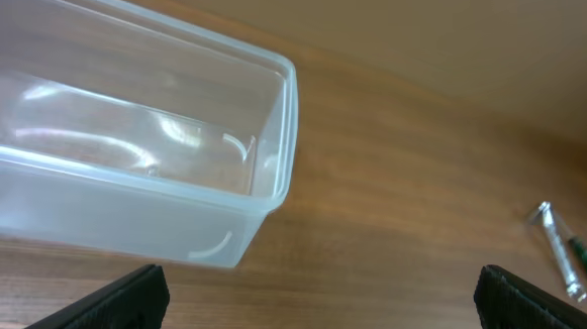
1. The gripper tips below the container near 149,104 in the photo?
Yes.
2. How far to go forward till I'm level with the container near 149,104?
Around 10.1 in.
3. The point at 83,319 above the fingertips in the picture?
No.
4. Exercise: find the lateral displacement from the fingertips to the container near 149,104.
Left by 7.1 in.
